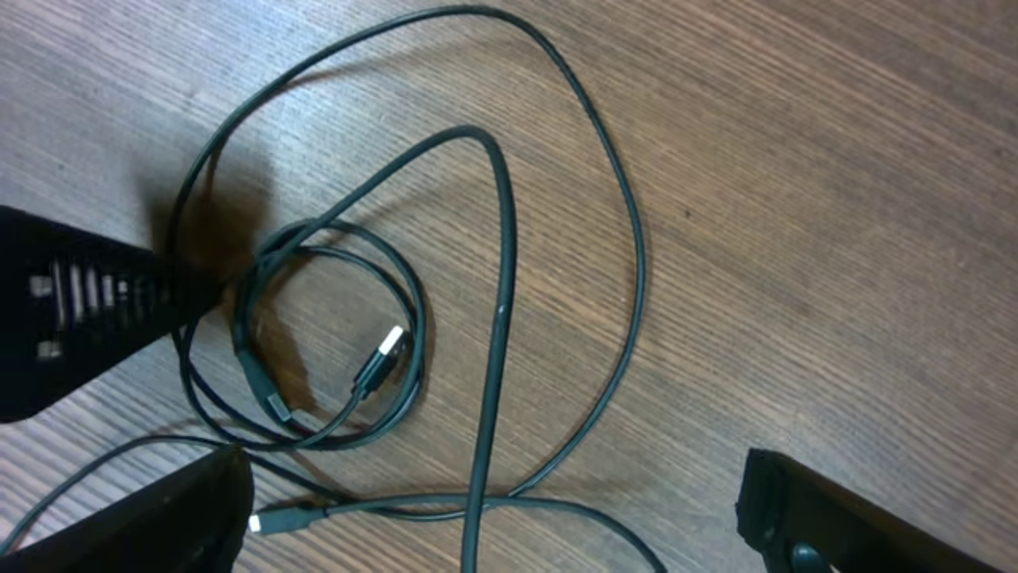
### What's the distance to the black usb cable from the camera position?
23.7 centimetres.

